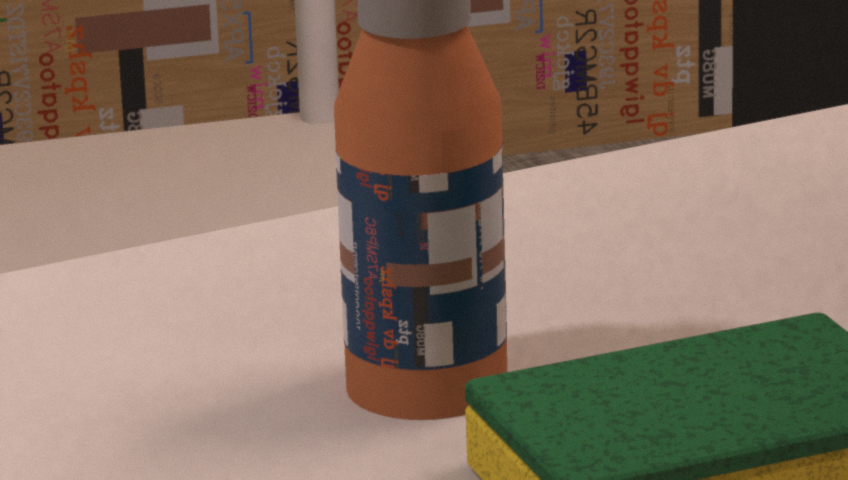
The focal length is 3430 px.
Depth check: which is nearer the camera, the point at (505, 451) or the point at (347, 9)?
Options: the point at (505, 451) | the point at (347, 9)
the point at (505, 451)
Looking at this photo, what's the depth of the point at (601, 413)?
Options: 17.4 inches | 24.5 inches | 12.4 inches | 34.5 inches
34.5 inches
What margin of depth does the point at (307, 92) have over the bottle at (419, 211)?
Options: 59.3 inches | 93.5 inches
59.3 inches
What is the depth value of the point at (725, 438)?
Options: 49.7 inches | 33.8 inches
33.8 inches
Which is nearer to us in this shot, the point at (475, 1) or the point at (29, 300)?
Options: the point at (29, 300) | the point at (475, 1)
the point at (29, 300)
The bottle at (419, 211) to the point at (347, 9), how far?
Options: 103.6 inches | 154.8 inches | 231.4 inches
103.6 inches
